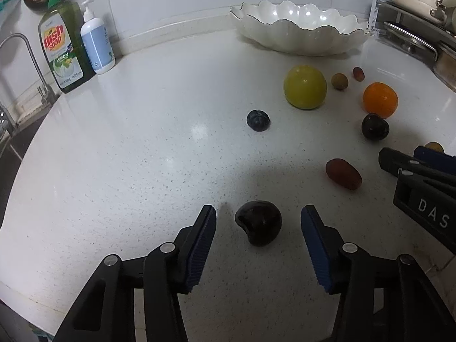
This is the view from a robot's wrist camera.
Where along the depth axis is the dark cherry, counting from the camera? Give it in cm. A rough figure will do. Approximately 12 centimeters.
